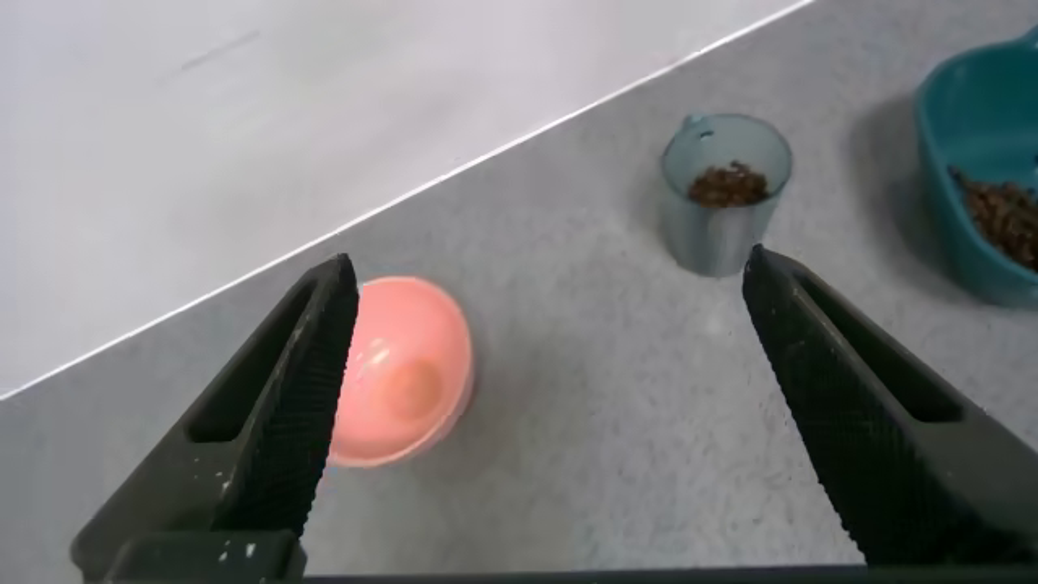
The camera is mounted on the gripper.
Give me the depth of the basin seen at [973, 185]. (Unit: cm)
40.6 cm
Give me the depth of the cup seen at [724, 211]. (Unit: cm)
33.9 cm
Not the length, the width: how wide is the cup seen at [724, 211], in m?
0.083 m
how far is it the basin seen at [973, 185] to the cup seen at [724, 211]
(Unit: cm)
23.7 cm
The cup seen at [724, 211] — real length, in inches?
4.9 in
